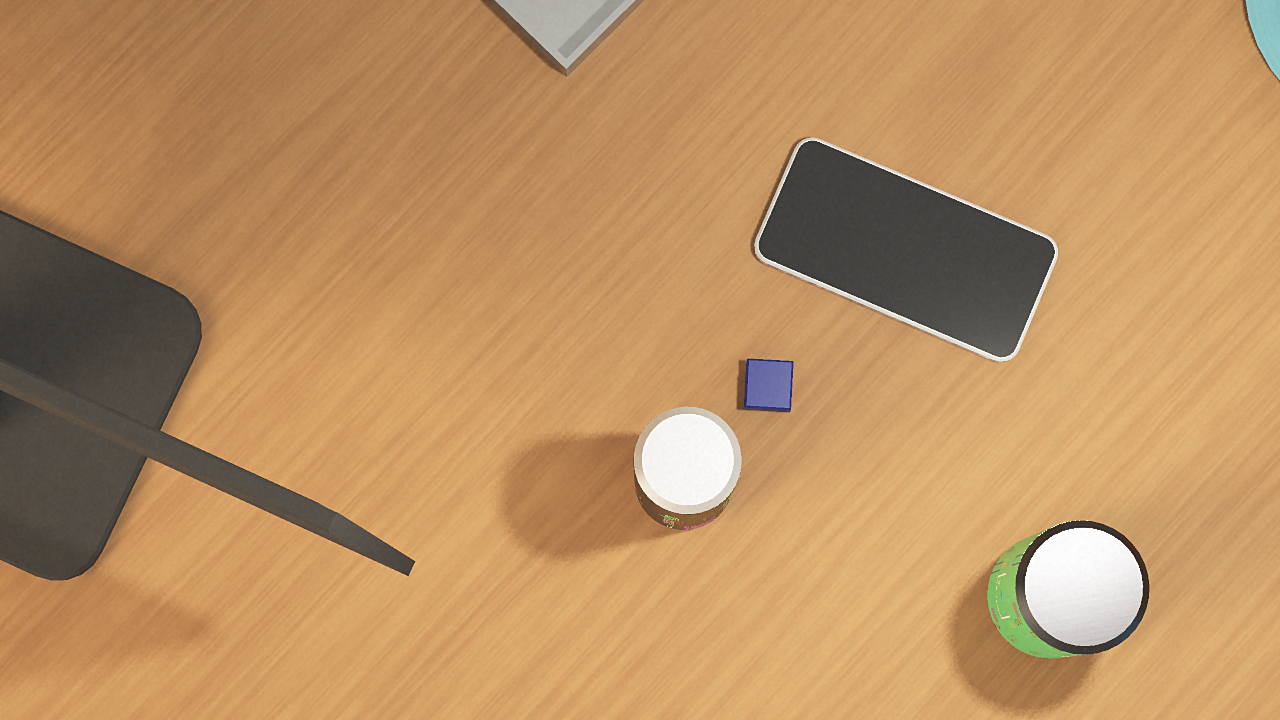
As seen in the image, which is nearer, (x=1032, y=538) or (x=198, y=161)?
(x=1032, y=538)

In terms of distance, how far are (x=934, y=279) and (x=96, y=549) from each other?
471 millimetres

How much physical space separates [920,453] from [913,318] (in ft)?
0.239

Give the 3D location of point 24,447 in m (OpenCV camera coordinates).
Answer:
(-0.329, 0.047, 1.495)

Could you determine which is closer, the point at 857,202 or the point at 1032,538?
the point at 1032,538

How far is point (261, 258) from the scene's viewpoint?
4.980 ft

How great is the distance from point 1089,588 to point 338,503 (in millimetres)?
405

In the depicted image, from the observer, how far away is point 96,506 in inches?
58.72

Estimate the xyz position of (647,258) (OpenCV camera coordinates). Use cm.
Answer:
(0.4, -5.5, 151.8)

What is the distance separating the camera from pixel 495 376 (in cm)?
151.0

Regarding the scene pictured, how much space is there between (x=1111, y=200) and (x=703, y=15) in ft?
0.802

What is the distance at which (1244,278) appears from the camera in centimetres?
151.6

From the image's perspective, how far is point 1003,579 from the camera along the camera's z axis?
4.686ft

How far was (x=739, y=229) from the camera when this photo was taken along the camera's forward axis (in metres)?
1.520

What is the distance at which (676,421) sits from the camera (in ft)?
4.502

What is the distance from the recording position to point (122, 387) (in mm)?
1499
